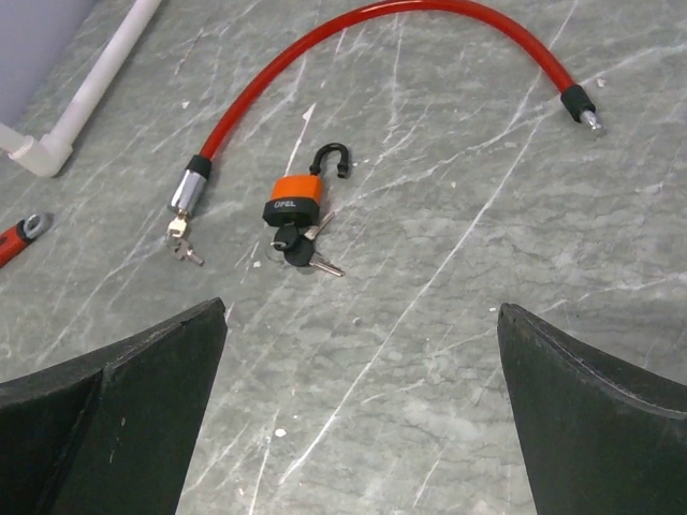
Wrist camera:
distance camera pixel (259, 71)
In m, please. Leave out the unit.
0.525
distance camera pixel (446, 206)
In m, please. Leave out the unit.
0.357
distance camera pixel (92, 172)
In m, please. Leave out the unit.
0.568
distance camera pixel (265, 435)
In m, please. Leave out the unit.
0.337
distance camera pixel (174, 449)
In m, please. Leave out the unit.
0.118
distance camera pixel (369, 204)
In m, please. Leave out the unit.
0.387
